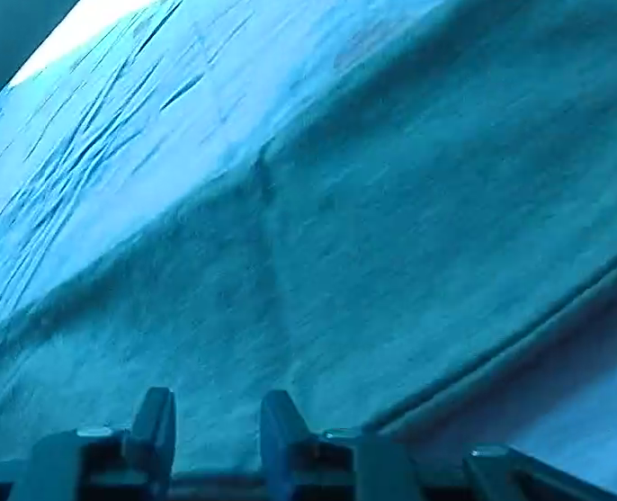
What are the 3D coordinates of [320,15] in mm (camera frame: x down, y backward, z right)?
(-129, -355, 9)

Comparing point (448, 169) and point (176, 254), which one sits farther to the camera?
point (176, 254)

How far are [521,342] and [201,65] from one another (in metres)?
0.354

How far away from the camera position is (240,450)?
19.8 centimetres

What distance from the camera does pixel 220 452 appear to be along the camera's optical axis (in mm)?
202

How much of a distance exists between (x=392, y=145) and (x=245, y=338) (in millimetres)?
88

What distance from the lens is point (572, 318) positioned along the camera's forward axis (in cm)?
15.5

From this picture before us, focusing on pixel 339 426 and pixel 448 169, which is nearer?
pixel 339 426

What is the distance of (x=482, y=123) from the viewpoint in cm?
21.9

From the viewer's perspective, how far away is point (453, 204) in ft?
0.681

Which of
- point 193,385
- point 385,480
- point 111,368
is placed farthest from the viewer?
point 111,368

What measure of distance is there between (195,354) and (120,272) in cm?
9.2

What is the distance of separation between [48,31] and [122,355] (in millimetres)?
1558

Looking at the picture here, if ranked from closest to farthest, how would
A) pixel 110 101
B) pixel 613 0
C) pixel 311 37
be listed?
pixel 613 0, pixel 311 37, pixel 110 101

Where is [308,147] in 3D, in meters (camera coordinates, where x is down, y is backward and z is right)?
(-0.043, -0.281, 0.001)

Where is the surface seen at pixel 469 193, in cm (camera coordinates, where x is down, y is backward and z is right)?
(-1.7, -20.5, 5.0)

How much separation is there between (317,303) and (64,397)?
0.145m

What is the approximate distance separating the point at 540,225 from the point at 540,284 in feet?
0.065

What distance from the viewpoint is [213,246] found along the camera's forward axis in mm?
287

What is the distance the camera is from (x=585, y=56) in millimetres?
201

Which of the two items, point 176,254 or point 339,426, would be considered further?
point 176,254

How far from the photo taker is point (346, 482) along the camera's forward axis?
89 millimetres

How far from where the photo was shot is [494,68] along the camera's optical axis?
9.00 inches
